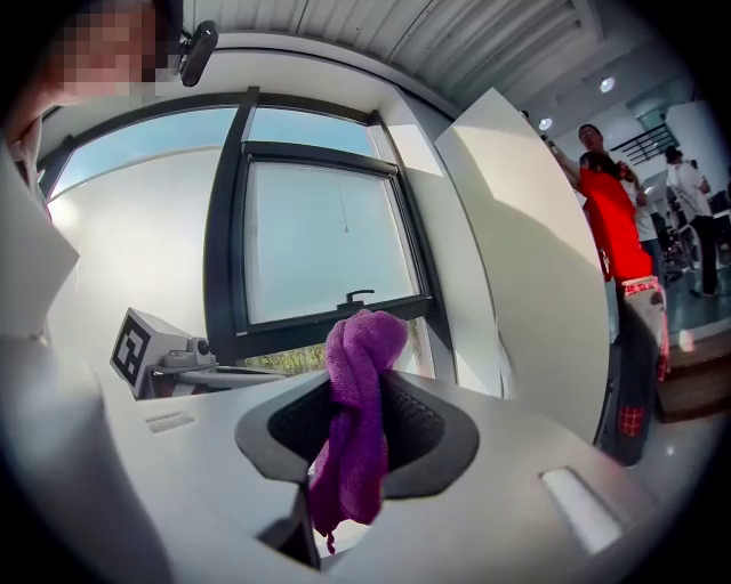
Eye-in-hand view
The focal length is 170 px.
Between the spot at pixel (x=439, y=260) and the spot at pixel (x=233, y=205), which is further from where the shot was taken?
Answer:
The spot at pixel (x=439, y=260)
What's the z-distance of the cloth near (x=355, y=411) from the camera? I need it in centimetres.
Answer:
About 7.9 centimetres
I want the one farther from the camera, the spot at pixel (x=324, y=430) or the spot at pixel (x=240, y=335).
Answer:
The spot at pixel (x=240, y=335)
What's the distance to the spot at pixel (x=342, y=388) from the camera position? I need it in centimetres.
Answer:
About 8.1 centimetres
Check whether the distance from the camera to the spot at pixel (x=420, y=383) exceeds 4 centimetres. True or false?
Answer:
True
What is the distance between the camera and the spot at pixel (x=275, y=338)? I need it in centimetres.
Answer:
About 51.2 centimetres
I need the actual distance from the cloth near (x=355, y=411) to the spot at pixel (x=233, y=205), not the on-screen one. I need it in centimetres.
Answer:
About 73.4 centimetres
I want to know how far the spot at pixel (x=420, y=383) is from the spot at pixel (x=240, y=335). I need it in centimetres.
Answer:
About 57.2 centimetres
